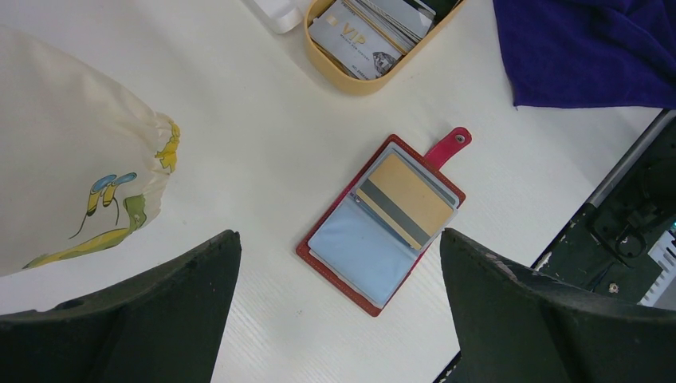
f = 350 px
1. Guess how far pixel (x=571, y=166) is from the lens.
The camera is 39.0 centimeters from pixel (x=571, y=166).
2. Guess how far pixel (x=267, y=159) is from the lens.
The camera is 34.2 centimeters from pixel (x=267, y=159).
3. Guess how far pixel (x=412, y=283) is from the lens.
The camera is 34.8 centimeters from pixel (x=412, y=283).
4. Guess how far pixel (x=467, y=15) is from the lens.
The camera is 39.4 centimeters from pixel (x=467, y=15).
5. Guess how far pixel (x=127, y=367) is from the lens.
The camera is 7.0 centimeters from pixel (x=127, y=367).
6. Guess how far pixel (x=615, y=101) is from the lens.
The camera is 40.3 centimeters from pixel (x=615, y=101).
